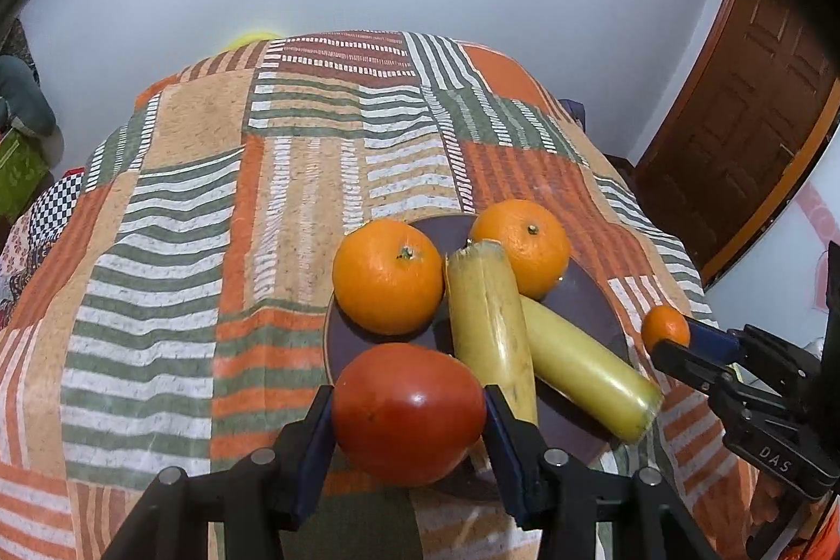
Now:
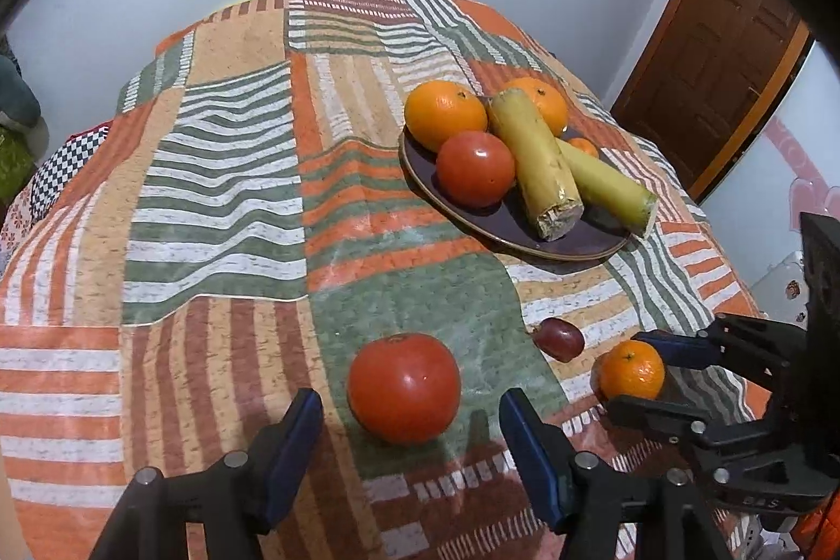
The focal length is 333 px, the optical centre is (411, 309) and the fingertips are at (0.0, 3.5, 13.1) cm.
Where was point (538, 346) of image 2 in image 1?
out of view
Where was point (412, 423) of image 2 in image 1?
out of view
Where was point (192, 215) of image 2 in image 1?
[113, 382]
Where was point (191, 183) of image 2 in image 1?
[116, 332]
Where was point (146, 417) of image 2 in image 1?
out of view
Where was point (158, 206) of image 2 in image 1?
[82, 367]
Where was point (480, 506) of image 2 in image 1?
out of view
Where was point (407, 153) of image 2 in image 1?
[329, 330]
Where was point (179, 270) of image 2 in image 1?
[106, 439]
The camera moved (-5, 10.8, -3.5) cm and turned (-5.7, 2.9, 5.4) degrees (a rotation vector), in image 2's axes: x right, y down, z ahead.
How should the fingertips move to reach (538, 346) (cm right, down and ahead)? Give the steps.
Same point in image 1: out of view, so can't triangulate
Estimated depth ≈ 16.4 cm
Right of the camera ≈ 6.6 cm
Down from the camera ≈ 2.0 cm
Offset = (right, down, depth) − fingertips = (6.6, 2.0, 16.4) − (0.0, 3.5, 13.1) = (6.6, -1.5, 3.3) cm
Between the fingers? no
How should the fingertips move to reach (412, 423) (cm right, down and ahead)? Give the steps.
Same point in image 1: out of view, so can't triangulate
Estimated depth ≈ 11.5 cm
Right of the camera ≈ 0.0 cm
Down from the camera ≈ 4.1 cm
Offset = (right, down, depth) − fingertips = (0.0, 4.1, 11.5) − (0.0, 3.5, 13.1) = (0.0, 0.6, -1.6) cm
Between the fingers? yes
